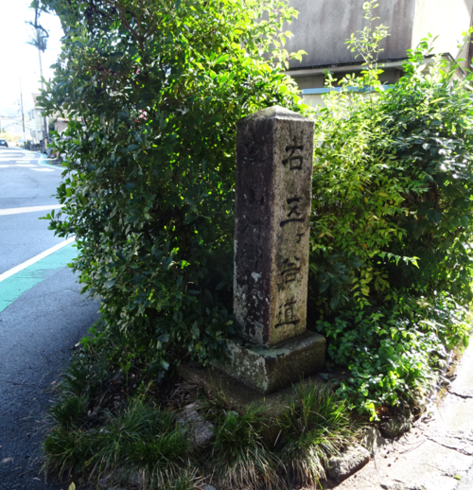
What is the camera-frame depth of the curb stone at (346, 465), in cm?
266.0
